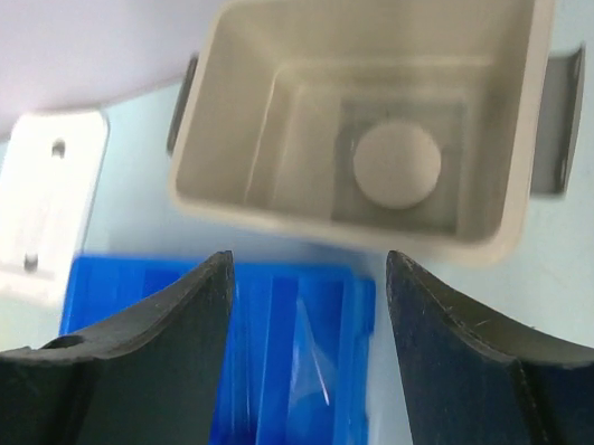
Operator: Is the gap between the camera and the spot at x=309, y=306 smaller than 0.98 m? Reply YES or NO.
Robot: YES
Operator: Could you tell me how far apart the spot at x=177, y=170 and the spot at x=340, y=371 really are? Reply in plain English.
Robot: approx 0.222 m
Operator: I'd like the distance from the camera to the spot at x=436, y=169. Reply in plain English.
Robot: 0.428 m or so.
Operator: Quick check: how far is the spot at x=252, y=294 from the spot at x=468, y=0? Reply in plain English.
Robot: About 0.352 m, straight-line.
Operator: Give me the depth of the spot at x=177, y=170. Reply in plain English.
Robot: It's about 0.391 m away.
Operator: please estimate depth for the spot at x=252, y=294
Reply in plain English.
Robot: Around 0.492 m.
